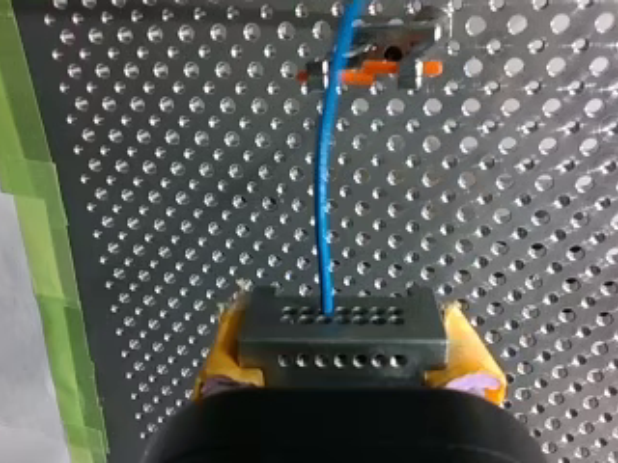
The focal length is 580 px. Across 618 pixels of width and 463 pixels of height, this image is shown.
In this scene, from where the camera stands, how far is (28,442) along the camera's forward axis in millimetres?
541

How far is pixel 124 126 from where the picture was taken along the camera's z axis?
0.38 metres

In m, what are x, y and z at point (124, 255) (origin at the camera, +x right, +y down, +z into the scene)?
(-0.130, 0.017, 0.415)

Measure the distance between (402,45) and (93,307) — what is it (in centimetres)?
34.0

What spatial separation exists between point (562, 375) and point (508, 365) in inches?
1.27

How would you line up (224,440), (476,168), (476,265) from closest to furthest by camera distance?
1. (224,440)
2. (476,168)
3. (476,265)

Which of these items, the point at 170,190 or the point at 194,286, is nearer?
the point at 170,190

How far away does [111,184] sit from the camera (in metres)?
0.40

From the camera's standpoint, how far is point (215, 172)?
0.37 metres

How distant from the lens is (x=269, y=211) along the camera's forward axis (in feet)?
1.20

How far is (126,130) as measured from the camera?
1.230ft

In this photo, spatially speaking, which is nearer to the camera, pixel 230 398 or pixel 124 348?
pixel 230 398

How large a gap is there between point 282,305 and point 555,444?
12.65 inches

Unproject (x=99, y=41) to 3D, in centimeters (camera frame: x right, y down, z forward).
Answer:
(-12.5, -11.3, 35.8)

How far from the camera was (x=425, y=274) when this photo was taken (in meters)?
0.35

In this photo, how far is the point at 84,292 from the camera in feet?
1.45

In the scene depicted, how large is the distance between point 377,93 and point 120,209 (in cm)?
19.6

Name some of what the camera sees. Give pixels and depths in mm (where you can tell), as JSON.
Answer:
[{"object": "blue cable", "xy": [325, 193]}, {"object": "dark metal connector", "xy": [342, 334], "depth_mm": 113}]
